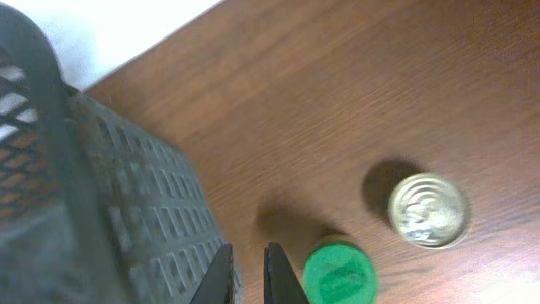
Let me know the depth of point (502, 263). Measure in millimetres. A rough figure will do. Depth: 353 mm.
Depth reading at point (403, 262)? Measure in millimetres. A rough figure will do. 369 mm, roughly.
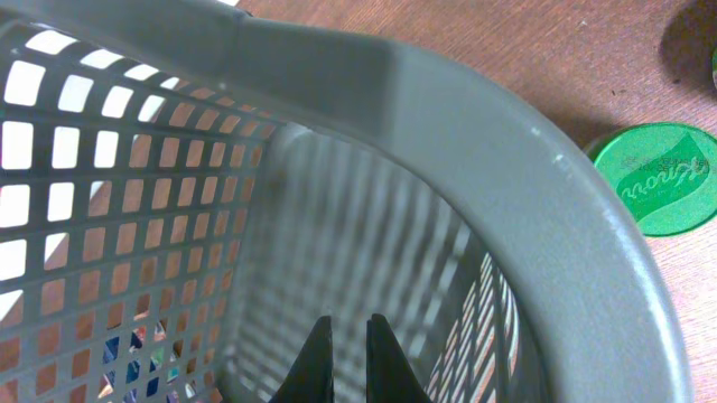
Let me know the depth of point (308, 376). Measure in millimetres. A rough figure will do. Depth: 64 mm.
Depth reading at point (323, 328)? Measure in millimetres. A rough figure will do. 84 mm, roughly.
